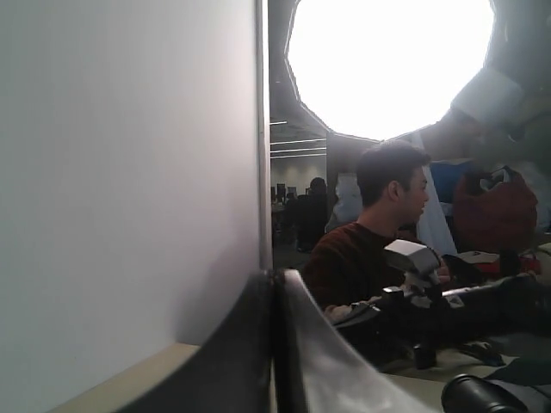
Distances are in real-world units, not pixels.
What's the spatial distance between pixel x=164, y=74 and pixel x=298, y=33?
I get 25.3 inches.

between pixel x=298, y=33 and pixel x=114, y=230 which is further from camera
It would be pixel x=298, y=33.

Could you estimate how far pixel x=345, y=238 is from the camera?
Estimated at 50.0 inches.

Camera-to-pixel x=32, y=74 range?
It's 31.1 inches away.

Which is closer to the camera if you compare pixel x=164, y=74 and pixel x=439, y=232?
pixel x=164, y=74

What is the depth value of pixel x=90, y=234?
35.5 inches, roughly.

